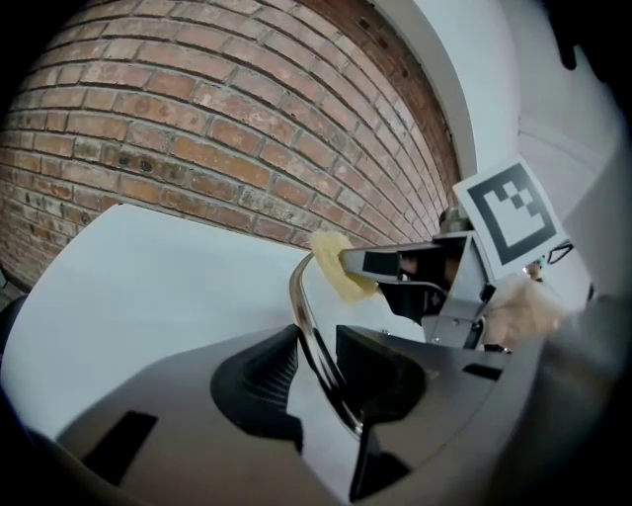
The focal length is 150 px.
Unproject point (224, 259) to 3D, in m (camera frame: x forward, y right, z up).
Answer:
(0.200, -0.133, -0.009)

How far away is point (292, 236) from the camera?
0.458m

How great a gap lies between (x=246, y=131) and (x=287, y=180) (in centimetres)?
14.8

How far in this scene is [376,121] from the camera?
0.331 metres

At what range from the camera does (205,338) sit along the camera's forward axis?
0.359 feet

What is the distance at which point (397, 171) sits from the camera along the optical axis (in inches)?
18.36

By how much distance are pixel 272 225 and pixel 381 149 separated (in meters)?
0.415

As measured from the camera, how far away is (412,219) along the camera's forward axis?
683 mm

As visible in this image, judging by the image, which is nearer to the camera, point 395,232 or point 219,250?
point 219,250

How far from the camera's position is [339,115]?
0.963 ft

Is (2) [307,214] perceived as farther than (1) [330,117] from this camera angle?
Yes

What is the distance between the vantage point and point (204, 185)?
277mm

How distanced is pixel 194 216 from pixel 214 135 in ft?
0.638

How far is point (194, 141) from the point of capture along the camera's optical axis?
0.215 metres

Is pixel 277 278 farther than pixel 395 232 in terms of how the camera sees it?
No

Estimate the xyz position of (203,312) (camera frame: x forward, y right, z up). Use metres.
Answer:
(0.126, -0.114, -0.061)

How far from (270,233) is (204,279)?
0.277 meters

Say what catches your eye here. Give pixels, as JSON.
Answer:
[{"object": "glass pot lid", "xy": [301, 296]}]
